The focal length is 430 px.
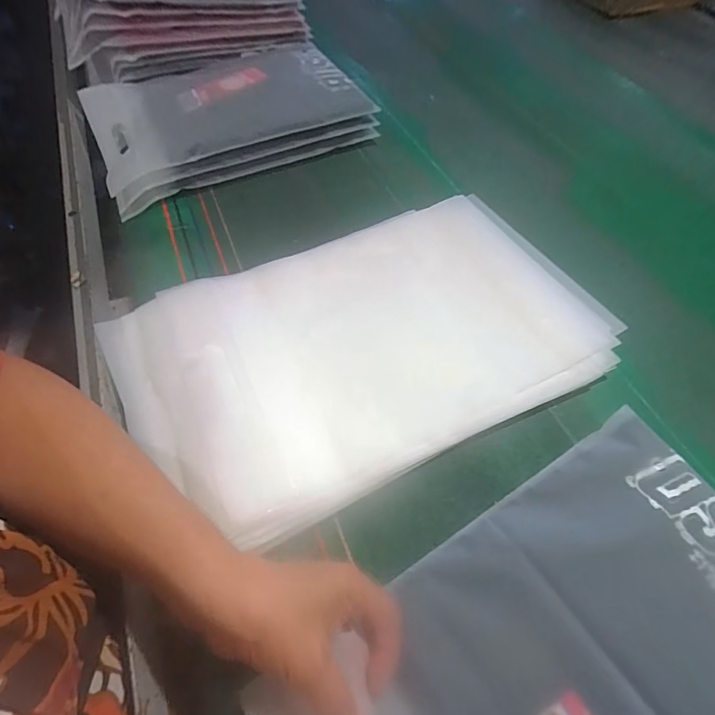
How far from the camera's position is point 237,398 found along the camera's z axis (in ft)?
1.194

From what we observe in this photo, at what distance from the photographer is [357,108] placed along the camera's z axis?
62.7 cm

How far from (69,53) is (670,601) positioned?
0.941 metres

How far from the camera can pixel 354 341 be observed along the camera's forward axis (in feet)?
1.365

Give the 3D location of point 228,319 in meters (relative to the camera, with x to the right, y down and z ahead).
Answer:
(-0.125, -0.036, 0.415)

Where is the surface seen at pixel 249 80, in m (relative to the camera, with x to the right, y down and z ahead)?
(-0.163, -0.416, 0.646)

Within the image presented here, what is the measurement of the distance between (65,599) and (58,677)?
3.5 centimetres

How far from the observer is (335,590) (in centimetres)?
26.1

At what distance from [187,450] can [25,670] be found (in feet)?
0.541

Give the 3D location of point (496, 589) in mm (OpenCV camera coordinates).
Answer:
(95, 159, 294)

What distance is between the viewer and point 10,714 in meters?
0.189

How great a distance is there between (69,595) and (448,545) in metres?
0.238

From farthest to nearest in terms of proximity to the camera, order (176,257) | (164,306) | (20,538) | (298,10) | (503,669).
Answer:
(298,10) → (176,257) → (164,306) → (503,669) → (20,538)

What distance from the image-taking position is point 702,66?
0.910 m

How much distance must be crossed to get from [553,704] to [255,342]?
0.339 meters

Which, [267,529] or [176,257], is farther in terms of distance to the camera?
[176,257]

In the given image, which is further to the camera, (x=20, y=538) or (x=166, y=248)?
(x=166, y=248)

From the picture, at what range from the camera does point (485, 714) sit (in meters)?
0.258

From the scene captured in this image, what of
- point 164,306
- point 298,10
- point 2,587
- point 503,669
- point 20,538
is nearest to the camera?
point 2,587

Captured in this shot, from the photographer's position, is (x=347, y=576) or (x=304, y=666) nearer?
(x=304, y=666)

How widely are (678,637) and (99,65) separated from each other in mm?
930

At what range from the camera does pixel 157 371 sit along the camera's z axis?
387 mm

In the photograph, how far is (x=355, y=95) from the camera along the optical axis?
65.6 centimetres
